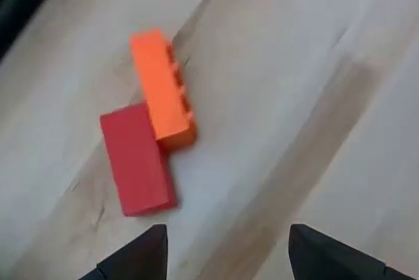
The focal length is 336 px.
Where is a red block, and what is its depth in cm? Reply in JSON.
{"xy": [134, 160], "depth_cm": 18.8}
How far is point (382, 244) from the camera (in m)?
0.202
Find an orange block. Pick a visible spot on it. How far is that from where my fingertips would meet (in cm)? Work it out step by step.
Where the fingertips would meet: pixel (227, 241), depth ≈ 11.0 cm
Orange block: pixel (164, 97), depth ≈ 19.0 cm
Ahead = object depth - fingertip depth = 19.0 - 11.0 = 8.0 cm
Right of the fingertips ≈ -2.8 cm
Down from the fingertips ≈ -6.7 cm
Total distance = √(ahead² + right² + down²) = √(8.0² + (-2.8)² + (-6.7)²) = 10.8 cm
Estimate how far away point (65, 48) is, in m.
0.229
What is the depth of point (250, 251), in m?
0.207
